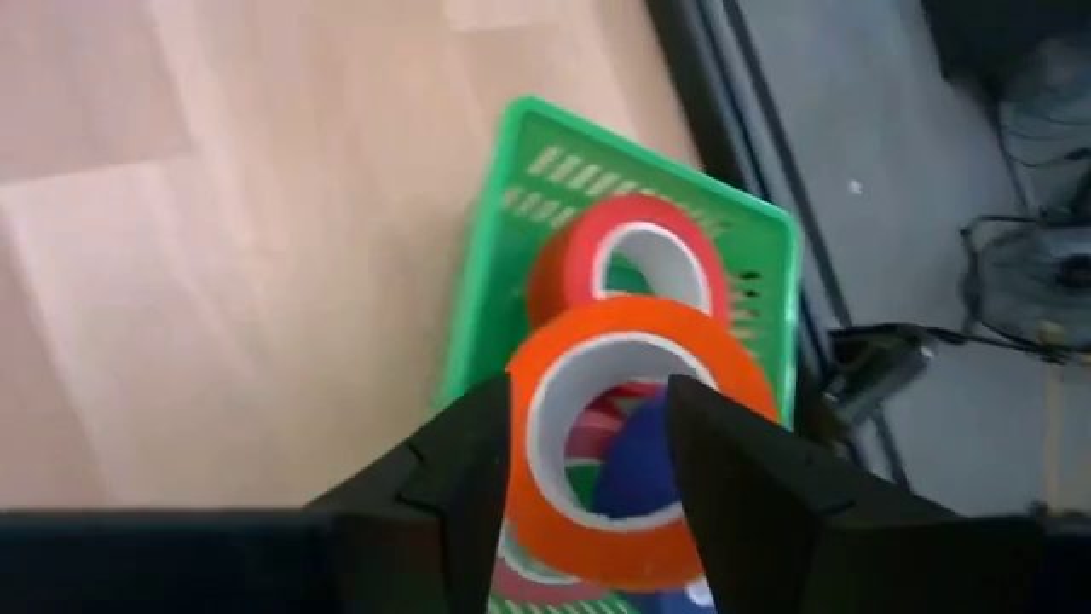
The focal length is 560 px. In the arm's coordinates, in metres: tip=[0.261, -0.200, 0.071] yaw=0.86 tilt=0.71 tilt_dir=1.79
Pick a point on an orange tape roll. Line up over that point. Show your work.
Orange tape roll: pixel (626, 432)
Spot straight below the gripper: (561, 403)
Gap right in the image: about 0.019 m
Gap up in the image: about -0.007 m
Image right, in the arm's axes = (cos(yaw), sin(yaw)) = (cos(0.86), sin(0.86)) = (0.652, 0.758)
Image up, in the arm's axes = (-sin(yaw), cos(yaw)) = (-0.758, 0.652)
Move = gap right * image right + gap up * image up = 0.019 * (0.652, 0.758) + (-0.007) * (-0.758, 0.652) = (0.018, 0.010) m
New position = tip + move = (0.261, -0.200) + (0.018, 0.010) = (0.279, -0.190) m
Distance to move = sqrt(0.018^2 + 0.010^2) = 0.021 m
Already lined up (within 0.02 m)? 0.021 >= 0.02, so no
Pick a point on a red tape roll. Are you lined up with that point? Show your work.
Red tape roll: pixel (629, 254)
Spot straight below the gripper: (561, 403)
Gap right in the image: about 0.037 m
Gap up in the image: about 0.045 m
Image right, in the arm's axes = (cos(yaw), sin(yaw)) = (cos(0.86), sin(0.86)) = (0.652, 0.758)
Image up, in the arm's axes = (-sin(yaw), cos(yaw)) = (-0.758, 0.652)
Move = gap right * image right + gap up * image up = 0.037 * (0.652, 0.758) + 0.045 * (-0.758, 0.652) = (-0.010, 0.057) m
New position = tip + move = (0.261, -0.200) + (-0.010, 0.057) = (0.251, -0.143) m
Distance to move = sqrt((-0.010)^2 + 0.057^2) = 0.058 m
Lined up (within 0.02 m)? 0.058 >= 0.02, so no
